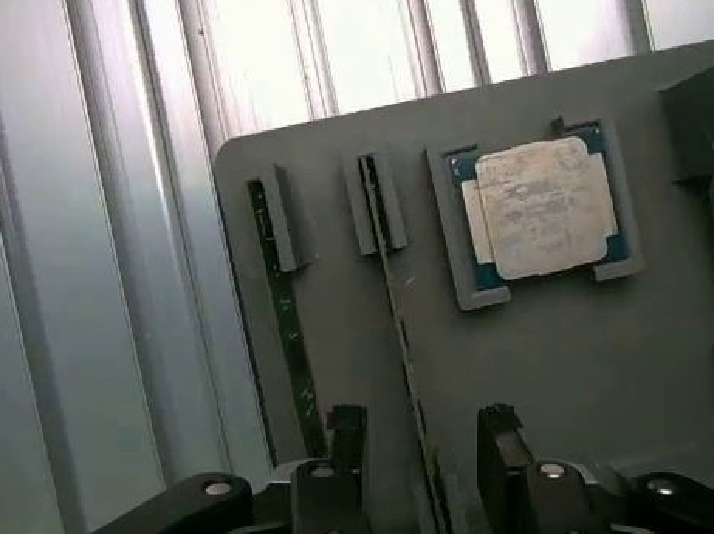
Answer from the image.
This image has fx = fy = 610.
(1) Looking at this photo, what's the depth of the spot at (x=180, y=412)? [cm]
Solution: 22.7 centimetres.
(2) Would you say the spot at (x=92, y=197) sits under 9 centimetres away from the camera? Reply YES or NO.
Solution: NO.
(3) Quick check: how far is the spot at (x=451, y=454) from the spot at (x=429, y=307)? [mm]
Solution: 53 millimetres.
